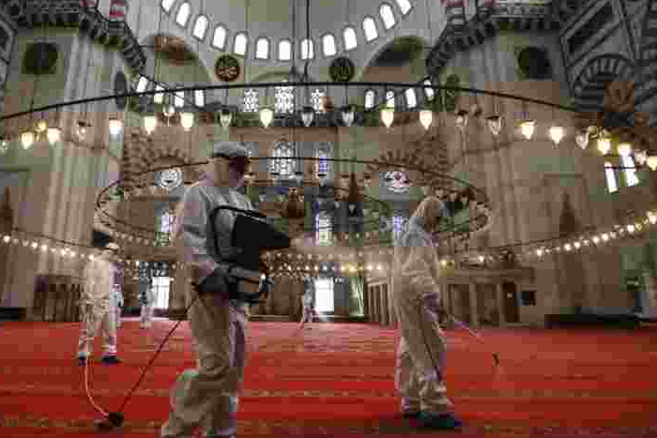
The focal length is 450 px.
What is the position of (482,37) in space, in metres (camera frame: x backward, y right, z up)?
(-14.57, 4.78, 5.74)

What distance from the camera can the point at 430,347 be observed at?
9.05 feet

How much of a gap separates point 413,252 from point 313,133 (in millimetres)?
20014

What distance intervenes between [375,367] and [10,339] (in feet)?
19.0

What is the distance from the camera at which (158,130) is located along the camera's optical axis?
1924 cm

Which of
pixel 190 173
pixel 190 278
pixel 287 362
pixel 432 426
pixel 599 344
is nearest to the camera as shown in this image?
pixel 190 278

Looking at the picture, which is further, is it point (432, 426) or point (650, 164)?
point (650, 164)

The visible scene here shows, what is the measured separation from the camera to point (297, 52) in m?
22.4

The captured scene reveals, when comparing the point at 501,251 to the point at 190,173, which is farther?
the point at 190,173

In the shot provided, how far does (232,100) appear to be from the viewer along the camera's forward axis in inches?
870

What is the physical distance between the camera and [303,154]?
2201 cm

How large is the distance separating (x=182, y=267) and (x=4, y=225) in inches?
500

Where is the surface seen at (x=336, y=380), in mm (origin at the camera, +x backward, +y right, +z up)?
(-4222, 49, -1452)

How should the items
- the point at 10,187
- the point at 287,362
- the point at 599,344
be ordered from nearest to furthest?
the point at 287,362 → the point at 599,344 → the point at 10,187

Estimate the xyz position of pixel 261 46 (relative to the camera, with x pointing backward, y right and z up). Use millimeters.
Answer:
(-22121, -3441, 8772)

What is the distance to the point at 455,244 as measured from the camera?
13257 millimetres

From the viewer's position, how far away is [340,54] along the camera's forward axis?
22.3m

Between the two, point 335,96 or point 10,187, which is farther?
point 335,96

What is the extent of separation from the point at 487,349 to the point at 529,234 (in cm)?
677

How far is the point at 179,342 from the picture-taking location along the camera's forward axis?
749cm

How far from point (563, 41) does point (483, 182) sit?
188 inches

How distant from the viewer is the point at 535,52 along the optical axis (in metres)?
14.2

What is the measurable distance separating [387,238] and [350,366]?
1202 centimetres
